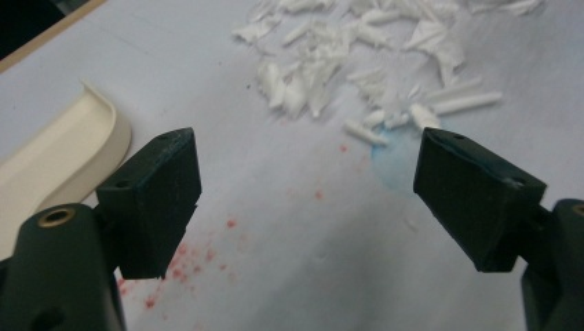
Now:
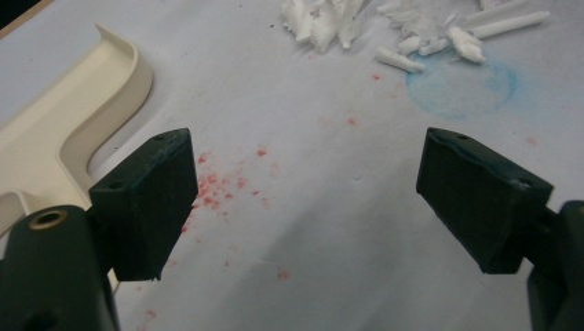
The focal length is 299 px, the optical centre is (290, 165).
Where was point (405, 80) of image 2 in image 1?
[370, 154]
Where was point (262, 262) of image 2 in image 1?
out of view
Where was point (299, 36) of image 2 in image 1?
[272, 102]
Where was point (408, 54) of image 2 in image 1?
[373, 127]
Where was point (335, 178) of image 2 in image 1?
[300, 255]
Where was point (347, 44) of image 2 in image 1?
[317, 113]
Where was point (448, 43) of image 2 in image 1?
[410, 119]
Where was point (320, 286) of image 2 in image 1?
out of view
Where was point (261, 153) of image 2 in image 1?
[230, 224]
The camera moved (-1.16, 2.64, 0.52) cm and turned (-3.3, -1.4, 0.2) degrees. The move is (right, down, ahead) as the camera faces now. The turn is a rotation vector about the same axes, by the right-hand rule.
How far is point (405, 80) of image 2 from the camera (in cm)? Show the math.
In image 1: (370, 154)
Lens distortion: small
With the camera's turn undone = (370, 154) rotated by (3.3, 1.4, -0.2) degrees = (378, 136)
Disparity in y = 136 − 80 = 56 px
Pixels from centre = 136 − 165 = -29 px
Depth = (focal length × move down − pixels from centre × move ahead) / disparity = (299 × 2.64 − (-29) × 0.52) / 56 = (789.36 − (-15.08)) / 56 = 804.44 / 56 = 14.4 cm
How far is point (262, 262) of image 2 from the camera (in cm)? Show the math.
In image 1: out of view, so can't triangulate
Depth ≈ 11.8 cm
